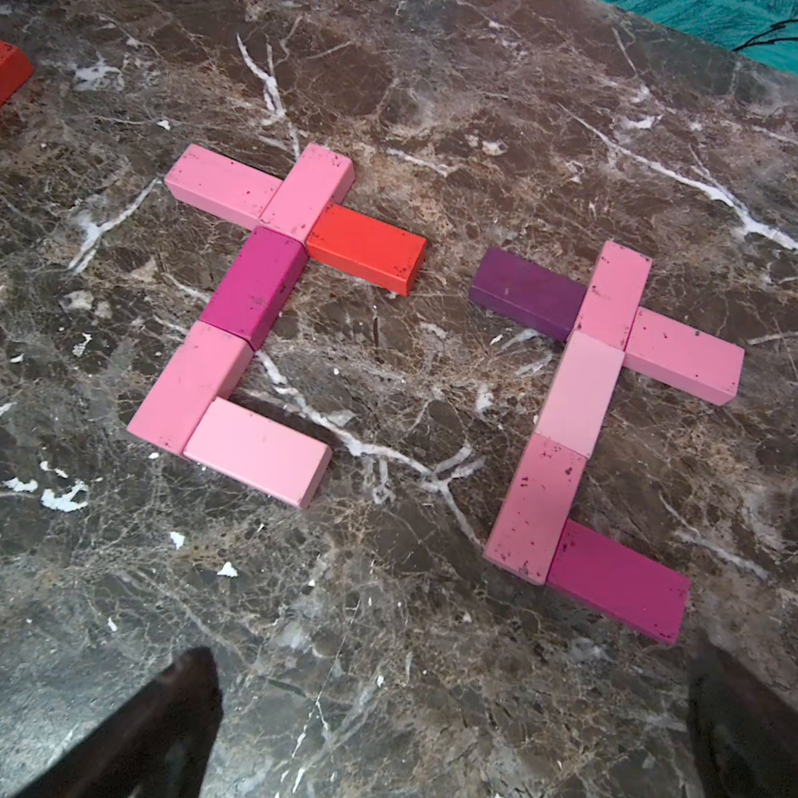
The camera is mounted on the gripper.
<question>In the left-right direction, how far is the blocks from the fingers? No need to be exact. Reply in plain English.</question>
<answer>For the blocks: 9cm left.</answer>
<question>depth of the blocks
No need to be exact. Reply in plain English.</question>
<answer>Roughly 22cm from the viewpoint.</answer>
